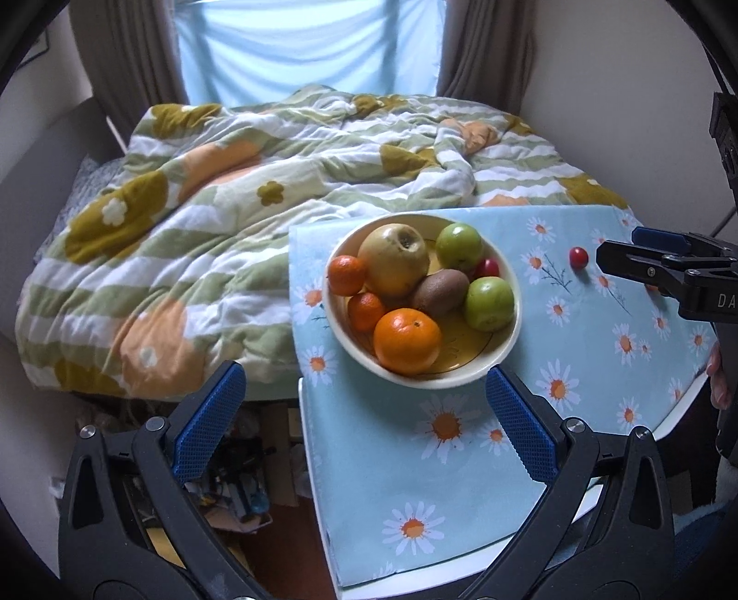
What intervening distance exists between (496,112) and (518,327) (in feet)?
4.035

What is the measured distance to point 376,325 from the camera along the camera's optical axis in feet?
0.822

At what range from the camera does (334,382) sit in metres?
0.247

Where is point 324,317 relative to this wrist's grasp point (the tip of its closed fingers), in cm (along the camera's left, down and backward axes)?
(4.4, 0.1, -15.6)

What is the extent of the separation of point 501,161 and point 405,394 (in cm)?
87.7

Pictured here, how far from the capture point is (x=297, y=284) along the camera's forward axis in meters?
0.307

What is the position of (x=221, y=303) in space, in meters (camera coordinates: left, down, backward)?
(0.275, 0.039, -0.487)

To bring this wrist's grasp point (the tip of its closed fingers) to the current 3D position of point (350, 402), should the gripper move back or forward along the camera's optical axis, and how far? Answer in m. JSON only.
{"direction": "forward", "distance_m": 0.107}

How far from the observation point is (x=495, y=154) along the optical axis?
0.838 m

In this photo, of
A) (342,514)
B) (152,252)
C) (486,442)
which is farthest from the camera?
(152,252)

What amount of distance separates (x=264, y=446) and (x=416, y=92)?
1.729 meters

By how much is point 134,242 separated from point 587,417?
92.4 cm

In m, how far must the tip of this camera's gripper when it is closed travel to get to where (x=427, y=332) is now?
0.104

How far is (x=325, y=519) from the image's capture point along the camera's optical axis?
0.568 feet

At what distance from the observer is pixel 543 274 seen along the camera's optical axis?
32.3 centimetres

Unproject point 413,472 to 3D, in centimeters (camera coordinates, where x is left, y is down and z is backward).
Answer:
(-3.9, 16.2, -20.1)

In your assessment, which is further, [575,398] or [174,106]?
[174,106]

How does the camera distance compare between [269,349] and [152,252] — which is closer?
[269,349]

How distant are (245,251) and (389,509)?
1.802ft

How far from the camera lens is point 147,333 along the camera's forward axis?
0.452 meters

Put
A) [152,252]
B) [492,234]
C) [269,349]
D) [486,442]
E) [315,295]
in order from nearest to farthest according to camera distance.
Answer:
[486,442] → [315,295] → [492,234] → [269,349] → [152,252]

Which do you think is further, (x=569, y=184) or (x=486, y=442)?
(x=569, y=184)

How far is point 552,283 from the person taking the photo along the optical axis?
0.316 m

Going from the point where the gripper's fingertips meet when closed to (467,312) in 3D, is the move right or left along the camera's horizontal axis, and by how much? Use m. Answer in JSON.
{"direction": "right", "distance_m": 0.093}

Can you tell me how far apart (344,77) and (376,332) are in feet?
4.709

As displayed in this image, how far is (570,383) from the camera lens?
0.240m

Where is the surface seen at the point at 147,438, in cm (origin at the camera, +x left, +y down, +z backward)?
(6.3, 4.4, -5.3)
